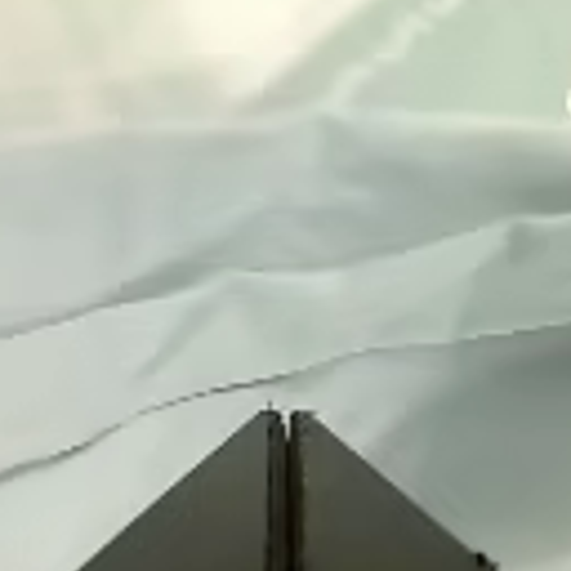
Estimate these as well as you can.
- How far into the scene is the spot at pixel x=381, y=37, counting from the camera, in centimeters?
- Estimated at 38.8 centimeters.
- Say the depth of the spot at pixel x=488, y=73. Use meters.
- Roughly 0.429 meters from the viewpoint.
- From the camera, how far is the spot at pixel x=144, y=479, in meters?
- Approximately 0.351 meters.
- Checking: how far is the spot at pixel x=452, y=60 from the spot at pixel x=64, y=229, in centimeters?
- ~17.7 centimeters
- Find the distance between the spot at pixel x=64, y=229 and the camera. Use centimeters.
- It's about 31.9 centimeters away.
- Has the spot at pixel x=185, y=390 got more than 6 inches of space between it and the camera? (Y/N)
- Y.
